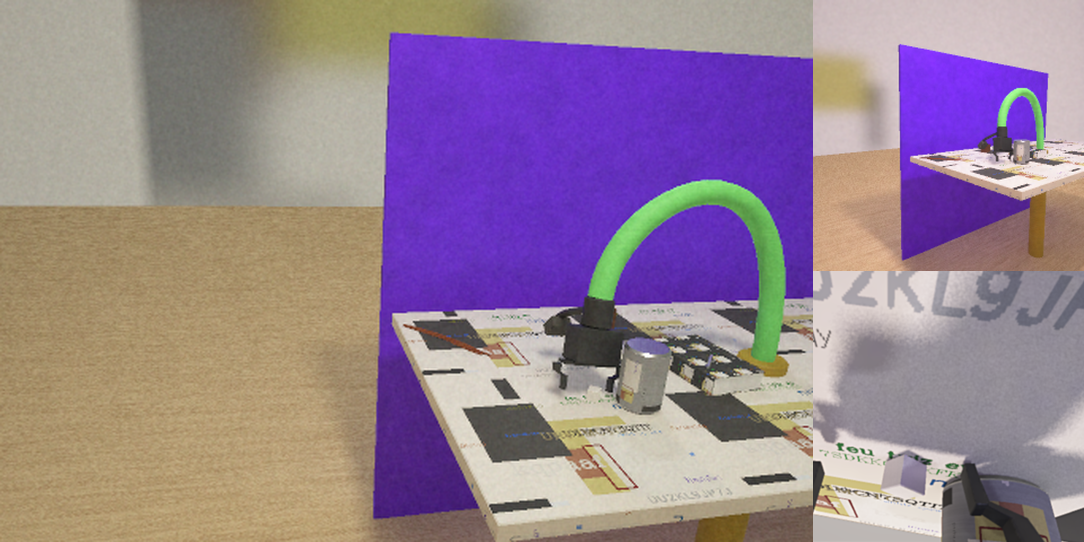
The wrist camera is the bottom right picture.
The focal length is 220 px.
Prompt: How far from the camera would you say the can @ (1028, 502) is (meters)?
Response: approximately 0.145 m

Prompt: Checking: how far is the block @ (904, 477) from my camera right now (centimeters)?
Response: approximately 12.9 cm

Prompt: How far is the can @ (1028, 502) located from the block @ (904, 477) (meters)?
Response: approximately 0.075 m

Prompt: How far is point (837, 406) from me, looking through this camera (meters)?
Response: approximately 0.100 m

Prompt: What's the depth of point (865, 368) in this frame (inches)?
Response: approximately 3.2 in

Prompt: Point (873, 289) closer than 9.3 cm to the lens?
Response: yes

